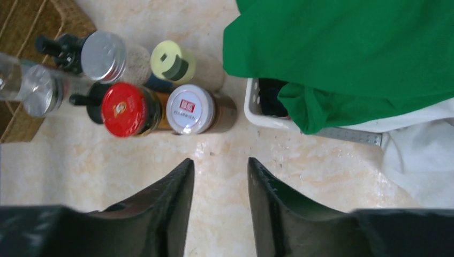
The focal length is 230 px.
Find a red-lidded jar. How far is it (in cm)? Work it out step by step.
Pixel: (133, 107)
Endpoints: (102, 112), (165, 105)
Size in pixels = √((165 − 102)² + (112 − 105)²) = 63 px
Real size ≈ 7.6 cm
Distance from the camera = focal length × real size / size in pixels = 230 × 7.6 / 63 = 27.7 cm
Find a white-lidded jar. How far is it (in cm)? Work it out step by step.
Pixel: (201, 112)
Endpoints: (201, 88), (201, 133)
Size in pixels = 133 − 88 = 45 px
Real size ≈ 5.4 cm
Distance from the camera = focal length × real size / size in pixels = 230 × 5.4 / 45 = 27.6 cm
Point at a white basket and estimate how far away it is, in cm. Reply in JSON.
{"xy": [338, 133], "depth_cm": 22.8}
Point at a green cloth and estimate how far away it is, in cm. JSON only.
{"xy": [360, 53], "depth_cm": 17.1}
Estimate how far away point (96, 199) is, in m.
0.483
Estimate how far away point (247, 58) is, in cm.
24.6
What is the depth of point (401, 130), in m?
0.199
